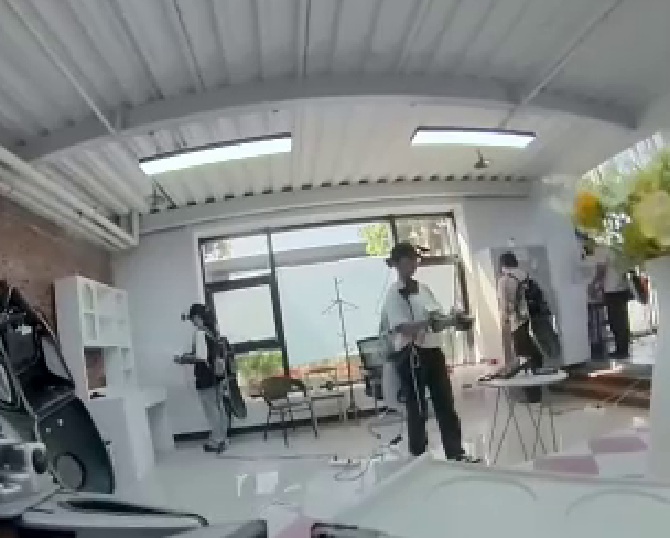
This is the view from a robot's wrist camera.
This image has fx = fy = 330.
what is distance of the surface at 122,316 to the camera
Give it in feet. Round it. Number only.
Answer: 11
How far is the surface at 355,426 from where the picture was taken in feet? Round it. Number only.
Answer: 11
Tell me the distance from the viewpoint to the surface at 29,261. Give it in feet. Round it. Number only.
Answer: 7
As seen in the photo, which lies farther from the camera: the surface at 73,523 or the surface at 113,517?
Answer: surface at 113,517
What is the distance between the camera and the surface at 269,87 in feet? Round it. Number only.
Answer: 8
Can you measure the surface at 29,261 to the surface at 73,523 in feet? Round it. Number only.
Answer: 11
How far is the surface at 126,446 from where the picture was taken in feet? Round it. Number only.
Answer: 7
